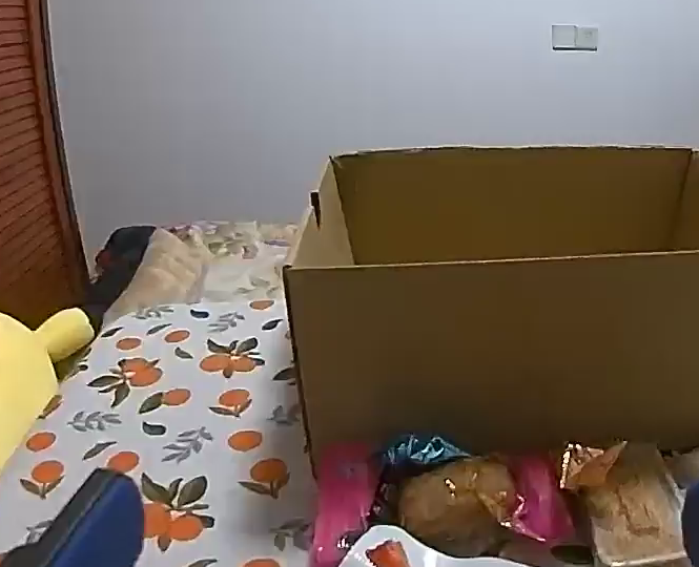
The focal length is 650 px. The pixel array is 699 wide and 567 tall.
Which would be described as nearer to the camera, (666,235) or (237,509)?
(237,509)

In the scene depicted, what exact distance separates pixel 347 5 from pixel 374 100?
13.63 inches

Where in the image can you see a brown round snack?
[458,501]

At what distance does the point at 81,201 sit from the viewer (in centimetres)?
230.6

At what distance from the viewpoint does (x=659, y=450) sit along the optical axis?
32.2cm

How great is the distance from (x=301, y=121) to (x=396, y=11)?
19.89 inches

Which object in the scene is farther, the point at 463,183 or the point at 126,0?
the point at 126,0

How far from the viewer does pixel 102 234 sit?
2357 millimetres

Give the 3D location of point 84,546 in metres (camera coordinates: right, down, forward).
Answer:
(-0.040, 0.039, 0.085)

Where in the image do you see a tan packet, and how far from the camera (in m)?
(632,512), 0.263 m

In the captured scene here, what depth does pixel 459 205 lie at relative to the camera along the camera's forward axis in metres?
0.508

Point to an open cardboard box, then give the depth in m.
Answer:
(569, 350), 0.294 m

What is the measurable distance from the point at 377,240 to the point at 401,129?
5.848ft

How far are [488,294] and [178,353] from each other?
284 mm

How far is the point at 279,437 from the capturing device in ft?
1.241

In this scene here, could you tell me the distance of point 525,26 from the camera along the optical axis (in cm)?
207.0

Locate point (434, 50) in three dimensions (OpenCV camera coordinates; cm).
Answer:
(28.0, -80.1, 211.1)

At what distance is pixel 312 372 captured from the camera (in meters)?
0.306

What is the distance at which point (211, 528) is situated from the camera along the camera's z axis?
1.005 ft

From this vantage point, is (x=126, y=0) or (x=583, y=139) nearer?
(x=126, y=0)
